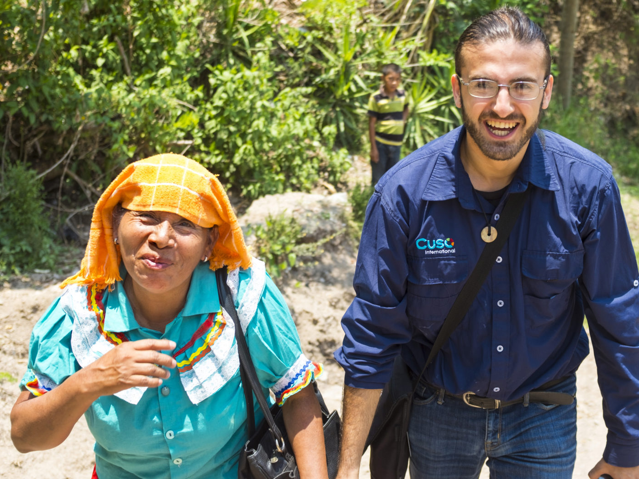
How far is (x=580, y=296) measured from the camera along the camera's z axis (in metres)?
2.20

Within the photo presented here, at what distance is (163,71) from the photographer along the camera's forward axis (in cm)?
591

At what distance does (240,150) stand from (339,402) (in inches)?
98.2

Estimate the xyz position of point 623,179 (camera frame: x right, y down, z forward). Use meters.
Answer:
(4.10, -0.81, 8.72)

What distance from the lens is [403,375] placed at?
7.59 feet

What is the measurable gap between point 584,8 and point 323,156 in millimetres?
5975

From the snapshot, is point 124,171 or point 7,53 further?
point 7,53

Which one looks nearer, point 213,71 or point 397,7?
point 213,71

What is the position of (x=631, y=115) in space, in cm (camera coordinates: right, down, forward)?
(487, -193, 1007)

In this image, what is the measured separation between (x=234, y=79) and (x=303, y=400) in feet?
14.8

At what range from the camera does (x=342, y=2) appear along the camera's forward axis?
7.86 metres

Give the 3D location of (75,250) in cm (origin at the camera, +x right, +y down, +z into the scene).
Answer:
(-204, 9, 537)

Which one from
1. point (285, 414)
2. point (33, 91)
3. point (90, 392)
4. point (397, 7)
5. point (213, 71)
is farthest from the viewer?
point (397, 7)

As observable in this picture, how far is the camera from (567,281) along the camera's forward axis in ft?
6.69

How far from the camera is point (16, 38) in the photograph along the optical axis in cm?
495

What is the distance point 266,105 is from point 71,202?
195cm

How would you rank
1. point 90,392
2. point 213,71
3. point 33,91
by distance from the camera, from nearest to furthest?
point 90,392 < point 33,91 < point 213,71

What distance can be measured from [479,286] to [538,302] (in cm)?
20

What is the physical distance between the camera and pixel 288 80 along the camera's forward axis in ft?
25.0

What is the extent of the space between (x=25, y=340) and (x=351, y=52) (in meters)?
4.98

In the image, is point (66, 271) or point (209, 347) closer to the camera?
point (209, 347)

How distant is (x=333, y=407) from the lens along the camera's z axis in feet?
14.5

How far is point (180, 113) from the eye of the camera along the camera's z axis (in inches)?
235
